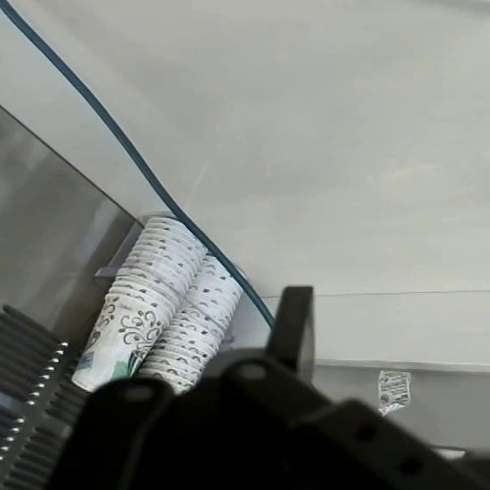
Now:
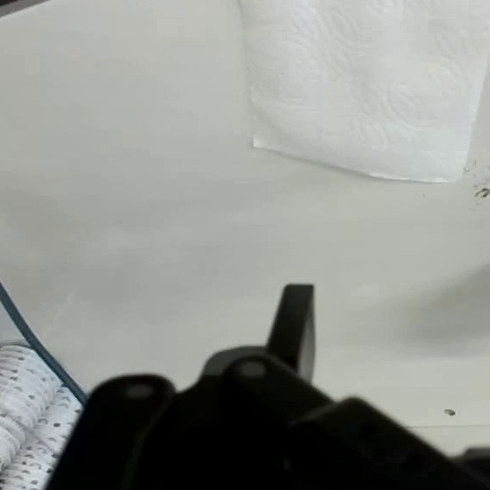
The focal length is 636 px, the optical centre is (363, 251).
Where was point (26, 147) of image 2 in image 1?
[145, 7]
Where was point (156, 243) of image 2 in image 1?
[283, 103]
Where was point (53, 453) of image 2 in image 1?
[206, 317]
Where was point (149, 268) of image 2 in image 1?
[278, 131]
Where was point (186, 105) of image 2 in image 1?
out of view
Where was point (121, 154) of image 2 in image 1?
[240, 4]
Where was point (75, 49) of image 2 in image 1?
out of view
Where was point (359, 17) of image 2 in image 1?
out of view
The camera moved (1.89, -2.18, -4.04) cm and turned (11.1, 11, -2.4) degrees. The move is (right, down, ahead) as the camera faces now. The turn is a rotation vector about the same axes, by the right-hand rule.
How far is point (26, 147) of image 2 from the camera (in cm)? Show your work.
Match in image 1: (145, 7)
Lens distortion: small
With the camera's turn undone = (145, 7) rotated by (-11.1, -11, 2.4) degrees = (23, 114)
Parallax in y = 114 - 147 = -33 px
Pixels from centre = 114 - 251 = -137 px
Depth = (focal length * move down - pixels from centre * move ahead) / parallax = (636 * (-2.18) - (-137) * (-4.04)) / (-33) = (-1386.48 - 553.48) / (-33) = -1939.96 / (-33) = 58.8 cm
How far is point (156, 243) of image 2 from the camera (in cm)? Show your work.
Match in image 1: (283, 103)
Lens distortion: small
With the camera's turn undone = (283, 103) rotated by (-11.1, -11, 2.4) degrees = (162, 220)
Parallax in y = 220 - 243 = -23 px
Pixels from centre = 220 - 251 = -31 px
Depth = (focal length * move down - pixels from centre * move ahead) / parallax = (636 * (-2.18) - (-31) * (-4.04)) / (-23) = (-1386.48 - 125.24) / (-23) = -1511.72 / (-23) = 65.7 cm
